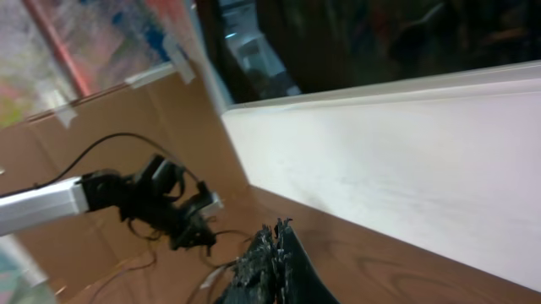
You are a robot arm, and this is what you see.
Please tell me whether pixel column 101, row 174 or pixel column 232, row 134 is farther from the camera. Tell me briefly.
That would be pixel column 232, row 134.

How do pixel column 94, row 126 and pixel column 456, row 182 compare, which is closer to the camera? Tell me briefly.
Pixel column 456, row 182 sits closer.

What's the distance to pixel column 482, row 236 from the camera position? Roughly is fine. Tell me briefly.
Approximately 493 mm.

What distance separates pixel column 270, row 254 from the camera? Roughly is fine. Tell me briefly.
Roughly 77 mm from the viewpoint.

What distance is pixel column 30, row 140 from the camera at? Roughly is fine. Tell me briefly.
I'd estimate 868 mm.

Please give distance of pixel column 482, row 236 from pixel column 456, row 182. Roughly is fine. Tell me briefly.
That's roughly 113 mm.

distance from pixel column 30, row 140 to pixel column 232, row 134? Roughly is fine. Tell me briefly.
Around 692 mm, point to point.

